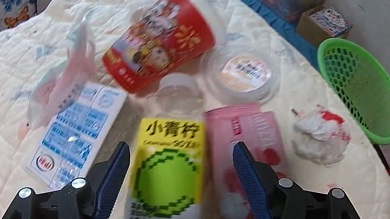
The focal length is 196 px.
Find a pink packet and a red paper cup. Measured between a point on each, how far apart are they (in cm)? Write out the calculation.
Pink packet: at (247, 129), depth ≈ 16.3 cm
Red paper cup: at (160, 45), depth ≈ 17.2 cm
Difference in the image plane ≈ 10.7 cm
Depth difference = 17.2 - 16.3 = 0.9 cm
Distance = √(difference in the image plane² + depth difference²) = √(10.7² + 0.9²) = 10.7 cm
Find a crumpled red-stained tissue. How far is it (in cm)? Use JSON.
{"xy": [320, 136], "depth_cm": 13.7}
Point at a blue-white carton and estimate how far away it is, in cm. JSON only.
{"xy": [74, 133], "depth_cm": 14.6}
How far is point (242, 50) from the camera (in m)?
0.255
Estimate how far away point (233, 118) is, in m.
0.175
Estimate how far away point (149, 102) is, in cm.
21.1
